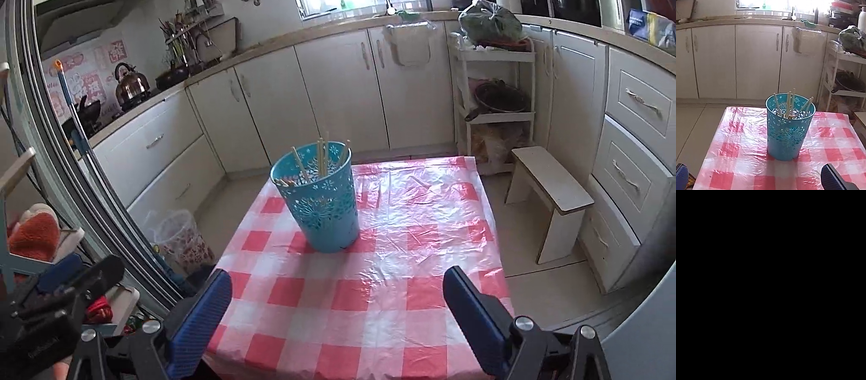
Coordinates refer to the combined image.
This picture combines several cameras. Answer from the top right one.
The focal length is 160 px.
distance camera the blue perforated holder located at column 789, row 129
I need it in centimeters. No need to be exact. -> Close to 39 cm.
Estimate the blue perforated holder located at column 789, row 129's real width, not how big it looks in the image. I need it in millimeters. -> I'd estimate 110 mm.
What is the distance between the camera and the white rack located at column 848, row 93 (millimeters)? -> The white rack located at column 848, row 93 sits about 1119 mm away.
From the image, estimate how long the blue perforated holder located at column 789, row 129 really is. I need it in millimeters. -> Around 199 mm, longest side.
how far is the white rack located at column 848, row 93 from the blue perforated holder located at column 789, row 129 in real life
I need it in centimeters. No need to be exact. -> About 101 cm apart.
